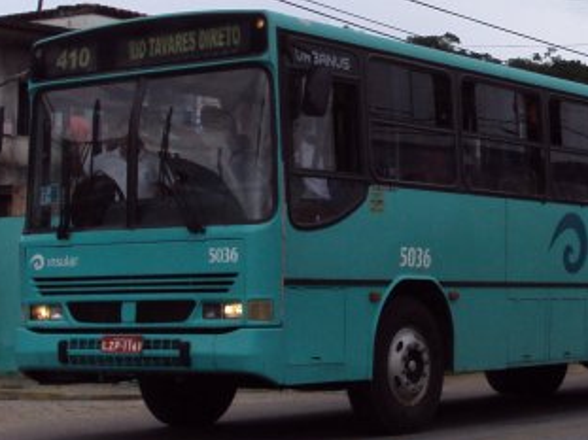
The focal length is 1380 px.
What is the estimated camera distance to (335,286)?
11082 millimetres

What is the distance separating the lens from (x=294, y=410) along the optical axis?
15450 mm

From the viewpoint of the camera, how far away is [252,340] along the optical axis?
34.1 ft

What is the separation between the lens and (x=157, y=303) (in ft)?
35.8

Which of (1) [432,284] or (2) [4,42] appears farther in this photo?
(2) [4,42]

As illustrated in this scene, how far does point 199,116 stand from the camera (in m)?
11.0

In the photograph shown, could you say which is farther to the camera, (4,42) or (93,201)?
(4,42)

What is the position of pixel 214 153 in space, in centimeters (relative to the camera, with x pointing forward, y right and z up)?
(1084, -62, 52)

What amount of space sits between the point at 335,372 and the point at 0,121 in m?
3.69

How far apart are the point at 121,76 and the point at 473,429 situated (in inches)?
181

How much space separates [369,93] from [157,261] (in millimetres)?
2309

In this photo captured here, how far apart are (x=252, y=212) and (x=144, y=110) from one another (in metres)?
1.42

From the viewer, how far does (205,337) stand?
10623 mm

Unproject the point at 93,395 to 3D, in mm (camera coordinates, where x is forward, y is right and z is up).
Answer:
(17880, -2554, -2237)

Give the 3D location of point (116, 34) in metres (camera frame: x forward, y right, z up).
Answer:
(11.58, -1.50, 1.56)

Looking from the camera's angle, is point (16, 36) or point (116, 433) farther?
point (16, 36)

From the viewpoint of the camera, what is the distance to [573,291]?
14.2m

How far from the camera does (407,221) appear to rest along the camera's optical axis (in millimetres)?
11845

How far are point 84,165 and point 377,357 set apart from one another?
9.60 ft

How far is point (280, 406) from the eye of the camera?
16118 millimetres

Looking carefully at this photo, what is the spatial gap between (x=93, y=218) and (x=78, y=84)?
1219 millimetres
